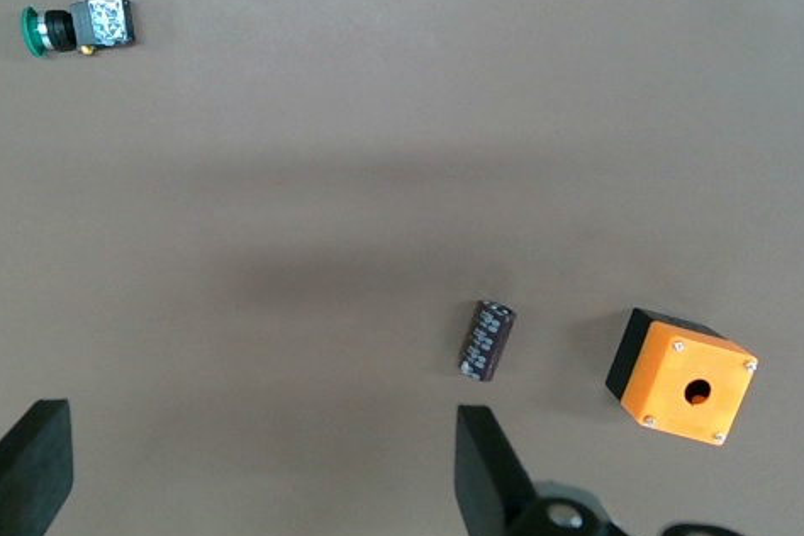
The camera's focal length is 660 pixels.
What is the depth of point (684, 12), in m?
0.516
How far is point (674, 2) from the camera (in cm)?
51.4
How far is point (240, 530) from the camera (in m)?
0.599
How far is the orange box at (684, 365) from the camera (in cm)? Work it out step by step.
Actual size: about 9.1 cm
Edges: (660, 430), (699, 325)
Size in pixels = sqrt((699 - 660)^2 + (430 - 325)^2) = 112 px
Depth = focal length * actual size / size in pixels = 660 * 9.1 / 112 = 53.6 cm
